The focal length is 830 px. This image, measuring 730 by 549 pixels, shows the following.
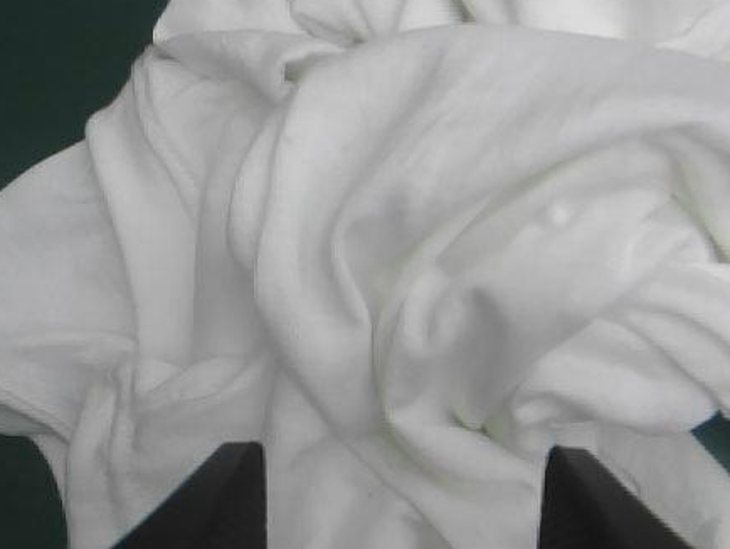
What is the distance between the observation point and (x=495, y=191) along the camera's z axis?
0.17 m

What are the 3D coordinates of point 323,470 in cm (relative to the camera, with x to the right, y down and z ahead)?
(-1.0, 5.0, 21.0)

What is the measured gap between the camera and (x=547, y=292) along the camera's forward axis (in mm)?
165

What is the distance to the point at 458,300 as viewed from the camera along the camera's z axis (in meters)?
0.17

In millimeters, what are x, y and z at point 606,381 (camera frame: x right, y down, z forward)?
(52, 23, 176)

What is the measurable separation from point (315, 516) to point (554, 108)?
4.59 inches

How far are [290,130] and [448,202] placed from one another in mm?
38

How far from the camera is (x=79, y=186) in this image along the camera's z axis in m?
0.22

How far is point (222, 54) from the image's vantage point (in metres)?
0.20

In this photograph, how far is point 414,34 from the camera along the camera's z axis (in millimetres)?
180

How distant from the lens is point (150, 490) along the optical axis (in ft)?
0.71

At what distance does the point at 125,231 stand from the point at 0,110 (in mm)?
62

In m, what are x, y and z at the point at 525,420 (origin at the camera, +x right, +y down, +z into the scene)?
(0.036, 0.033, 0.187)

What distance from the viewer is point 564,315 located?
16.4 cm

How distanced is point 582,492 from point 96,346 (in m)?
0.15

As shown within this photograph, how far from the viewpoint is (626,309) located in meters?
0.17

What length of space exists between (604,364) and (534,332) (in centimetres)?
2.1

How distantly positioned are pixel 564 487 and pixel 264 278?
0.329 ft
